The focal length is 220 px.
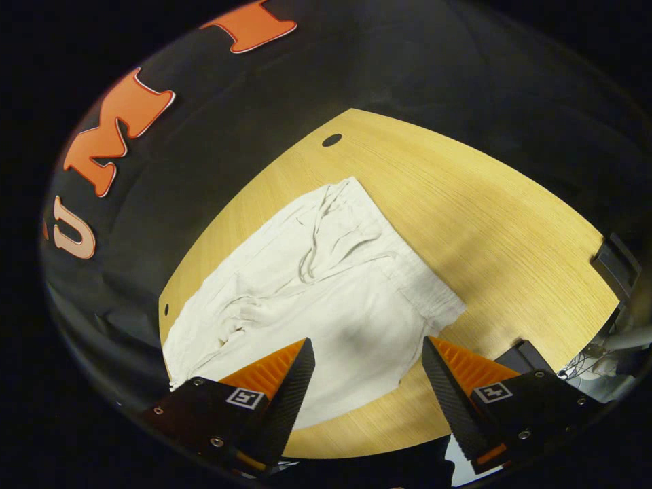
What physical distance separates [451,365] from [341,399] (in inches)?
6.58

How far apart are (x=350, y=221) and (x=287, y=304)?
159 mm

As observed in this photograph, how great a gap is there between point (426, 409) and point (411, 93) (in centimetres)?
75.2

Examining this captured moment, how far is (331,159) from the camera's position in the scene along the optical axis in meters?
0.42

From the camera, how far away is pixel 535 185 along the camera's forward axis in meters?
0.18

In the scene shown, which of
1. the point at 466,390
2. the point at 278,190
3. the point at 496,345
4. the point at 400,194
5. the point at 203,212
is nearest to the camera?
the point at 466,390

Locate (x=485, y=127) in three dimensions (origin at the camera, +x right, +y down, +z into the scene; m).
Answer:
(0.477, -0.432, 0.447)

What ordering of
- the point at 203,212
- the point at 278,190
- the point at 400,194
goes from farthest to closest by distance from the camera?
the point at 203,212 → the point at 278,190 → the point at 400,194

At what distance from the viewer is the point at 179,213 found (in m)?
0.52

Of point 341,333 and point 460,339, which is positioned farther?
point 341,333

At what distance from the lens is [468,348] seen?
15.9 cm

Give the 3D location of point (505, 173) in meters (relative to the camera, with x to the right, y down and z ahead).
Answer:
(0.244, -0.118, 0.211)

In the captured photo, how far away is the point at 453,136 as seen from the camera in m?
0.53

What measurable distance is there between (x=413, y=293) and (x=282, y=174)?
16.78 inches

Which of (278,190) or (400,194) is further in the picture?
(278,190)

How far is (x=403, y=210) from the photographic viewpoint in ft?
0.90

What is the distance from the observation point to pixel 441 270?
212mm

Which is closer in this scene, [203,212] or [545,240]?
[545,240]

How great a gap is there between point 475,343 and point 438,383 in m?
0.11

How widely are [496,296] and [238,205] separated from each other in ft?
1.93

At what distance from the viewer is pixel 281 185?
1.540 ft

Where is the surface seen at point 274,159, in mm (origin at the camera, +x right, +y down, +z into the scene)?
(-154, -268, 562)

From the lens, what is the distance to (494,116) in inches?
15.60
